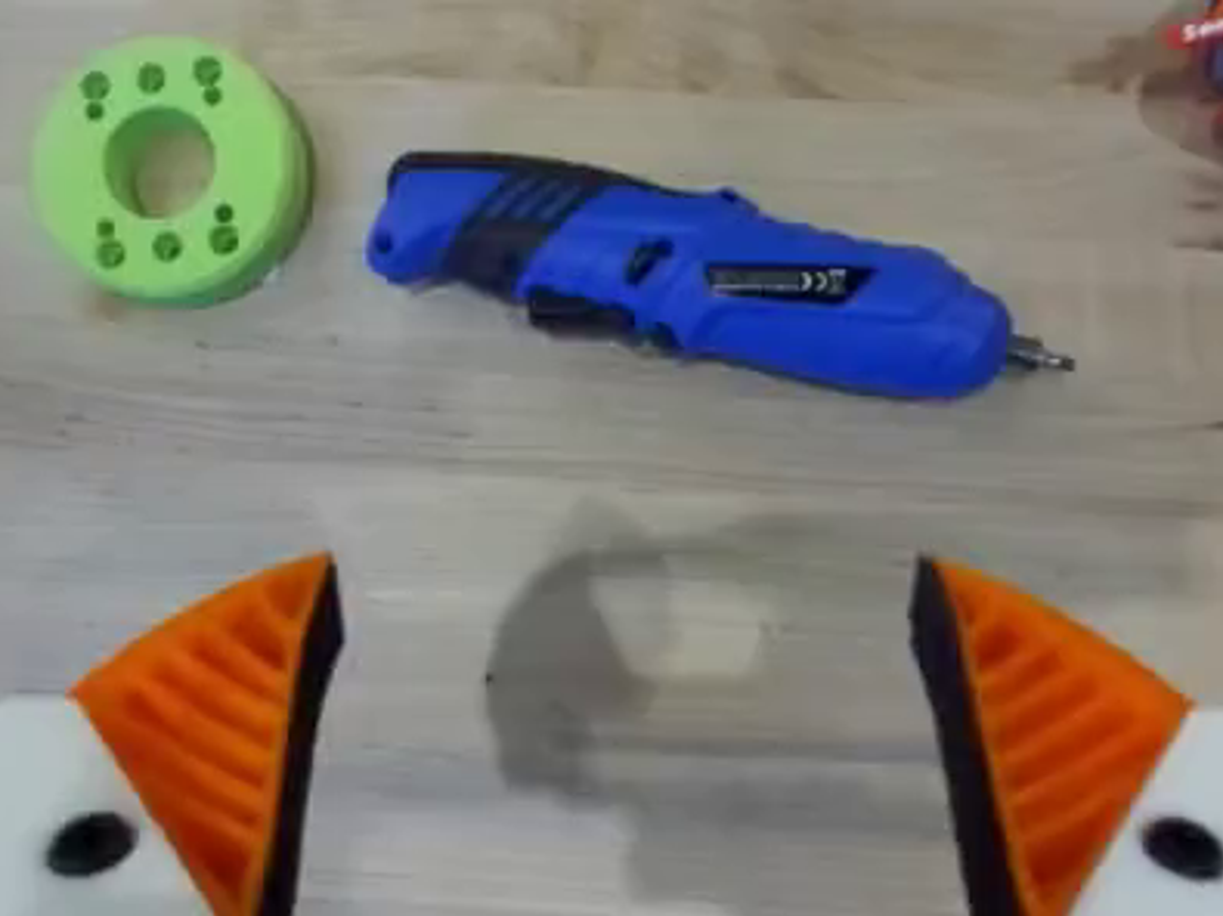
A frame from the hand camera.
longest side of the screwdriver ... 21.8 centimetres
the screwdriver_width ... 5.2 centimetres
depth to the disc ... 39.1 centimetres
